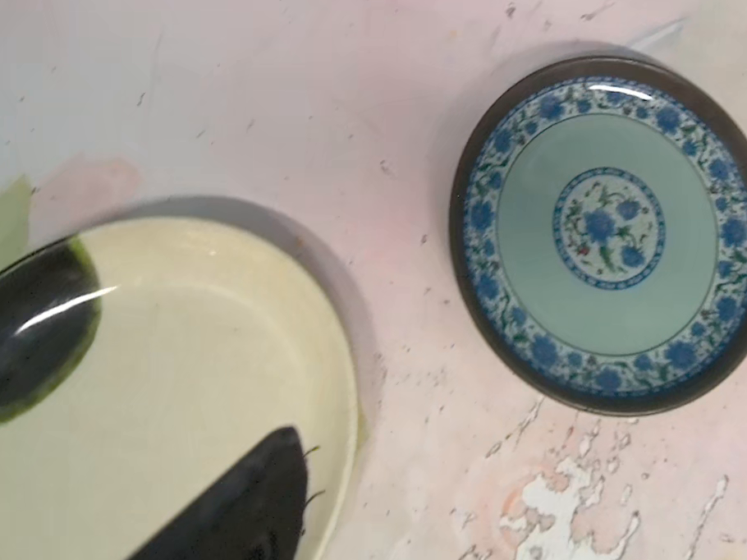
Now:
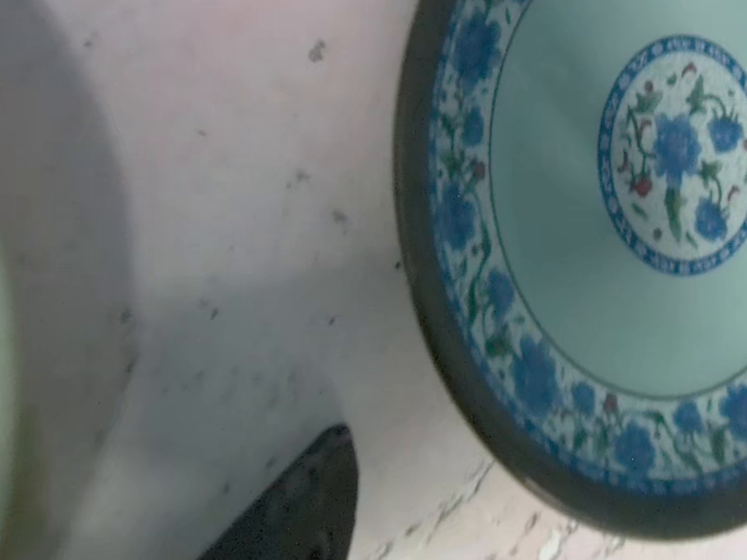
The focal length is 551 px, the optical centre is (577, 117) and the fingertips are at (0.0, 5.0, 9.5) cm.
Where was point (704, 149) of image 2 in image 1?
[617, 221]
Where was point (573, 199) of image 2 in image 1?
[548, 265]
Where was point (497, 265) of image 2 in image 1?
[515, 304]
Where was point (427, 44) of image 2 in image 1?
[456, 222]
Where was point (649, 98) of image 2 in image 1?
[576, 207]
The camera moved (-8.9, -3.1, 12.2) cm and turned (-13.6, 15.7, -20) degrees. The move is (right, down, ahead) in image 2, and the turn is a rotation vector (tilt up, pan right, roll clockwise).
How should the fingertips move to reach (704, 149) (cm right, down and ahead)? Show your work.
In image 1: (617, 221)
Lens distortion: small
With the camera's turn undone = (617, 221) rotated by (13.6, -15.7, 20) degrees = (452, 73)
Shift in x = 452 - 704 = -252 px
Pixels from centre = 452 - 577 = -125 px
Depth = (focal length * move right - pixels from centre * move ahead) / shift = (551 * (-8.9) - (-125) * 12.2) / (-252) = (-4903.9 - (-1525)) / (-252) = -3378.9 / (-252) = 13.4 cm
Right of the camera = (x - centre x) * depth / focal length = (704 - 577) * 13.4 / 551 = 3.1 cm
Down from the camera = (y - centre y) * depth / focal length = (149 - 117) * 13.4 / 551 = 0.8 cm
From the fingertips = (right, down, depth) - fingertips = (3.1, 0.8, 13.4) - (0.0, 5.0, 9.5) = (3.1, -4.2, 3.9) cm
Between the fingers? no
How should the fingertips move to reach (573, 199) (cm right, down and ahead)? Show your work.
In image 1: (548, 265)
Lens distortion: small
With the camera's turn undone = (548, 265) rotated by (13.6, -15.7, 20) degrees = (368, 91)
Shift in x = 368 - 573 = -205 px
Pixels from centre = 368 - 577 = -209 px
Depth = (focal length * move right - pixels from centre * move ahead) / shift = (551 * (-8.9) - (-209) * 12.2) / (-205) = (-4903.9 - (-2549.8)) / (-205) = -2354.1 / (-205) = 11.5 cm
Right of the camera = (x - centre x) * depth / focal length = (573 - 577) * 11.5 / 551 = -0.1 cm
Down from the camera = (y - centre y) * depth / focal length = (199 - 117) * 11.5 / 551 = 1.7 cm
From the fingertips = (right, down, depth) - fingertips = (-0.1, 1.7, 11.5) - (0.0, 5.0, 9.5) = (-0.1, -3.3, 2.0) cm
Between the fingers? no
